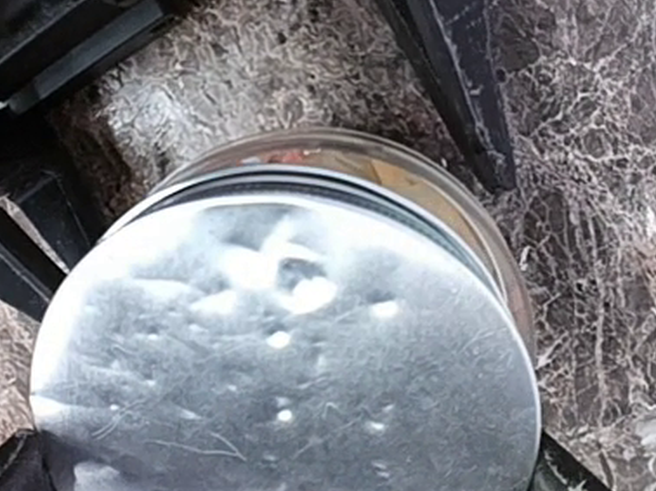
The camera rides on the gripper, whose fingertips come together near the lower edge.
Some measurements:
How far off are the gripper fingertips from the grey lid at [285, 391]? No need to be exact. About 2 centimeters straight-line.
